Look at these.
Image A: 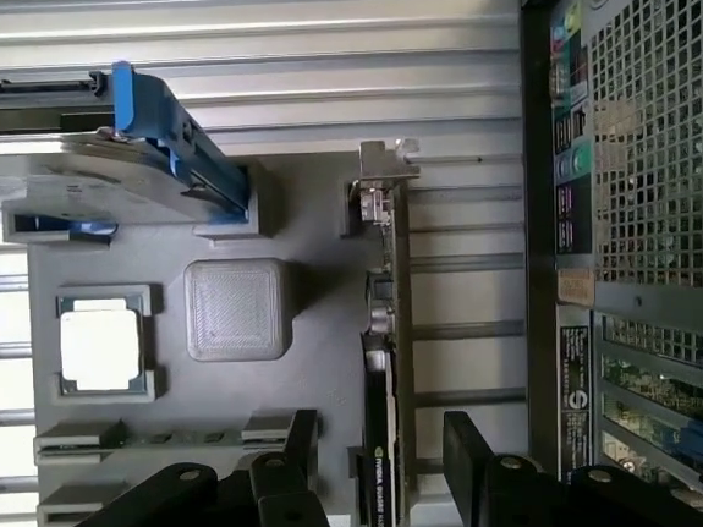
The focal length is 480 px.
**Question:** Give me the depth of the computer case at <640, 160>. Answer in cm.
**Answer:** 18.8

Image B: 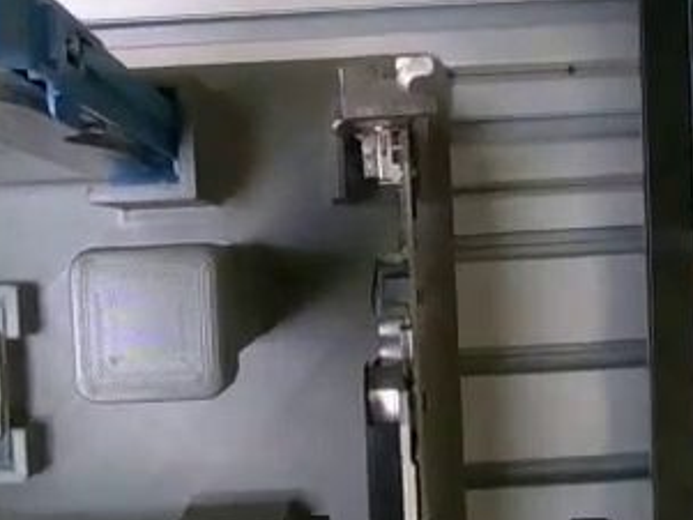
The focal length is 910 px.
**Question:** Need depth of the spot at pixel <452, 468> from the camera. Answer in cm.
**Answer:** 30.5

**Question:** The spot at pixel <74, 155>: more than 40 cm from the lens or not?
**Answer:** Nope.

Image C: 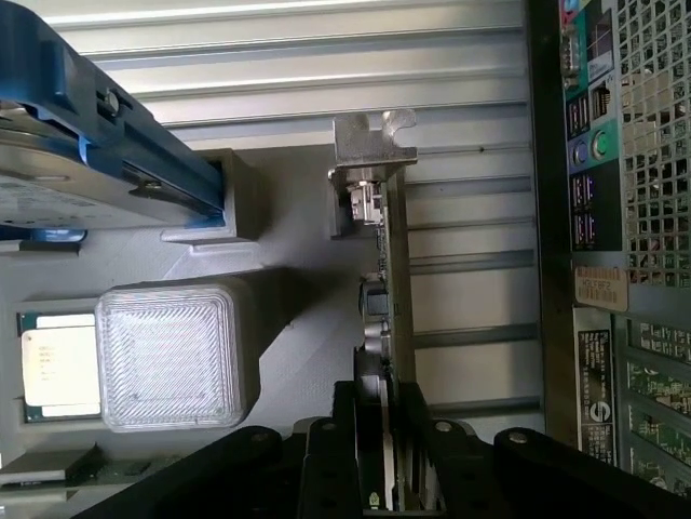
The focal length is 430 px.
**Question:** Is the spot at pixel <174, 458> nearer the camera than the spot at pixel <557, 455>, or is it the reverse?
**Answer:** spot at pixel <557, 455>

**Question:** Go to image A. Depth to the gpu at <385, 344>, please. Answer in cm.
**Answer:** 20.1

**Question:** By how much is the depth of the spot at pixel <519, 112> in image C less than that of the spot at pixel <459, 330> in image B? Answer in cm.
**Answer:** 8.8

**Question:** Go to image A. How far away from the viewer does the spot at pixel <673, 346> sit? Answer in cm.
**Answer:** 17.4

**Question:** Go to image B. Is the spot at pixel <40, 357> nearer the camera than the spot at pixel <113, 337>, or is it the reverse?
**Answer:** spot at pixel <113, 337>

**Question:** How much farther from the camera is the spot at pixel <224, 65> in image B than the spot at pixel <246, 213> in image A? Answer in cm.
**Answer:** 7.0

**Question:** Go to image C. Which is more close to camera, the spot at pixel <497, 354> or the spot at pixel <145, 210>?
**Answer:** spot at pixel <145, 210>

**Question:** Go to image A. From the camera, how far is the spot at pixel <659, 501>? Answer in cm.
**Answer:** 8.8

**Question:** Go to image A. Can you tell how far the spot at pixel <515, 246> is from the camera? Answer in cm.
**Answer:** 27.9

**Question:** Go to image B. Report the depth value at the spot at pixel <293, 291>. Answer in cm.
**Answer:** 30.6

